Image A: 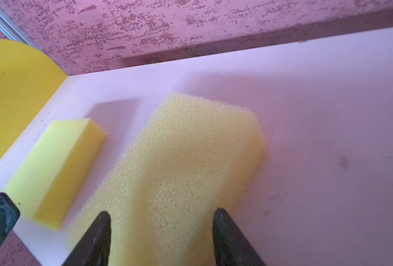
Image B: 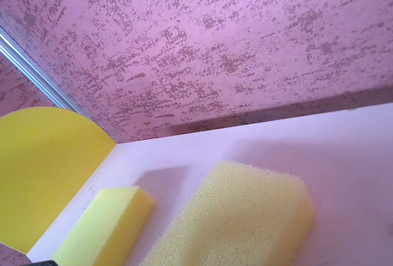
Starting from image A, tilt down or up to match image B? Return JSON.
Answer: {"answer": "up"}
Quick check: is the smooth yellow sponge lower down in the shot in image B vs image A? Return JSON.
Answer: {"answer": "yes"}
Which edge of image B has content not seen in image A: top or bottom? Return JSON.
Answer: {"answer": "top"}
